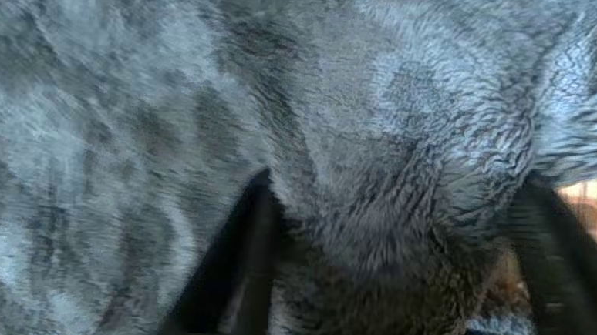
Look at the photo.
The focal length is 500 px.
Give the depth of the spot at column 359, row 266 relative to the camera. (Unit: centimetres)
10 centimetres

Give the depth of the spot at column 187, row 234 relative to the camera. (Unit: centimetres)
12 centimetres

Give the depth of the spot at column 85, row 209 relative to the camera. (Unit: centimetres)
12 centimetres

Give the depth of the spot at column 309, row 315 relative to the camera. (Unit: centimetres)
11 centimetres

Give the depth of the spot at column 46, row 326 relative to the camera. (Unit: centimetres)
13 centimetres

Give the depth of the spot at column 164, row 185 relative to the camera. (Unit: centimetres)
11 centimetres

